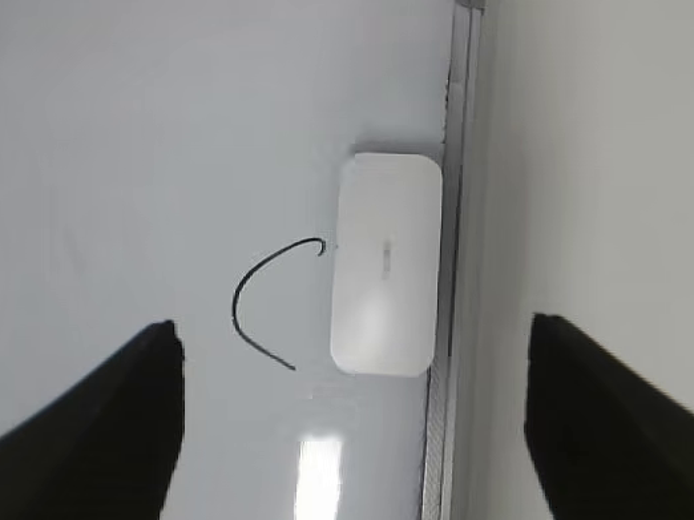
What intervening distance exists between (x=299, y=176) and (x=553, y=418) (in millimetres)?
323

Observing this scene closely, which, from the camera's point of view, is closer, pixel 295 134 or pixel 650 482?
pixel 650 482

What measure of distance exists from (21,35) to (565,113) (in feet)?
1.18

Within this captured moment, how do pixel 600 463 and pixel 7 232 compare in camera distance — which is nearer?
pixel 600 463

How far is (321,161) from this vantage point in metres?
0.41

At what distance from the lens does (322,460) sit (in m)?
0.40

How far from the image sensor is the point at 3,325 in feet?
1.40

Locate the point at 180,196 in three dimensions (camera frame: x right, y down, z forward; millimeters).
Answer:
(-107, -41, 420)

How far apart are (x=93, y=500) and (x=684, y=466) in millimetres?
70

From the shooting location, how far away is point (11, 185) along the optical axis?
0.43 metres

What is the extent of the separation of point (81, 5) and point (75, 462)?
16.83 inches

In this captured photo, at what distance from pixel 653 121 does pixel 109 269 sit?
13.93 inches

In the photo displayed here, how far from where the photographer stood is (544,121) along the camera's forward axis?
1.330 feet

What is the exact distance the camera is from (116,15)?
16.91 inches

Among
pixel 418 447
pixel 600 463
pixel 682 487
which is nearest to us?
pixel 682 487

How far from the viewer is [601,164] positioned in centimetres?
40.2

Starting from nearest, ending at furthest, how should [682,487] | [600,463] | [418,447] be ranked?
1. [682,487]
2. [600,463]
3. [418,447]

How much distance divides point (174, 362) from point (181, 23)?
36.4 centimetres

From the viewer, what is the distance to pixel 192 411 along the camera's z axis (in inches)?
16.22

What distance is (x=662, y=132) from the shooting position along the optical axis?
1.311 ft

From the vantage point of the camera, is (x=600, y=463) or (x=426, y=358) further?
(x=426, y=358)

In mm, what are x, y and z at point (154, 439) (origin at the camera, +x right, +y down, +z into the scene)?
(-30, 28, 106)

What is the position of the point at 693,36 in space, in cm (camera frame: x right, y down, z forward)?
(21.6, -13.9, 40.0)
